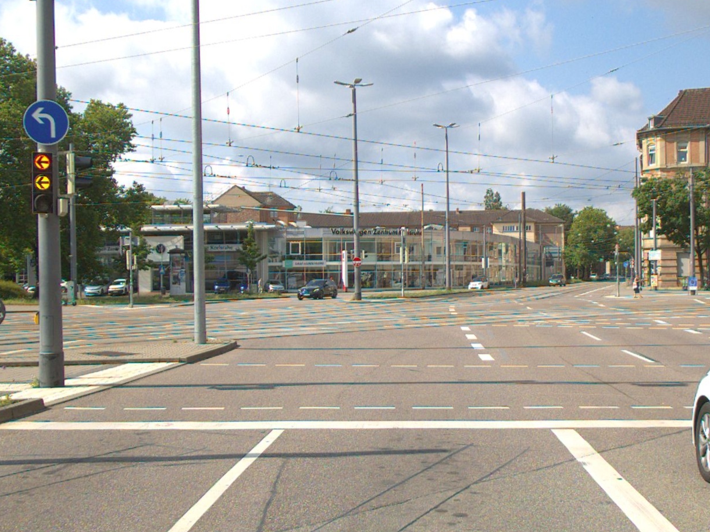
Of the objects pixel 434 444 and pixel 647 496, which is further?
pixel 434 444

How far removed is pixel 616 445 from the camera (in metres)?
8.78

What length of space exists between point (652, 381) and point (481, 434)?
620 cm

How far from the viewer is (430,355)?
19637 millimetres

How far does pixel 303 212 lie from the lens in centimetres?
6327

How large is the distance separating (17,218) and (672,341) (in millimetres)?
59957

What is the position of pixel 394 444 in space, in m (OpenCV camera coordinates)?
(0.37, 1.61, 8.89)

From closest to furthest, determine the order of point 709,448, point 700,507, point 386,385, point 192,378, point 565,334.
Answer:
point 700,507 < point 709,448 < point 386,385 < point 192,378 < point 565,334

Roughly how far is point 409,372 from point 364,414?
5.28 metres

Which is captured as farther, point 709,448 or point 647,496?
point 709,448

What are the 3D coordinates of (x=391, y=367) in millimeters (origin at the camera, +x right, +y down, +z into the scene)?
(668, 1764, 16959)

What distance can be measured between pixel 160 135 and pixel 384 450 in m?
26.0

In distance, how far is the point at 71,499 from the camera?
21.5 feet

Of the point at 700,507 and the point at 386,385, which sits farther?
the point at 386,385

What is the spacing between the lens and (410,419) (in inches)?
417

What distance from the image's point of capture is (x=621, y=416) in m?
10.8

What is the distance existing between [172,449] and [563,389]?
668 cm

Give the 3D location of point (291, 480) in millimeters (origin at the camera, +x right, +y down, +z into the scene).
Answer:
(-491, 1591, 7299)

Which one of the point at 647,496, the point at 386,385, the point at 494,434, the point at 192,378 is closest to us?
the point at 647,496

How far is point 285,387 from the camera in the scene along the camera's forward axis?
1368cm

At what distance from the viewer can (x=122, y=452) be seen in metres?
8.39

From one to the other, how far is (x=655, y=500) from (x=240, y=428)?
15.2 feet

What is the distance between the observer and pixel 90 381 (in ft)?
46.4
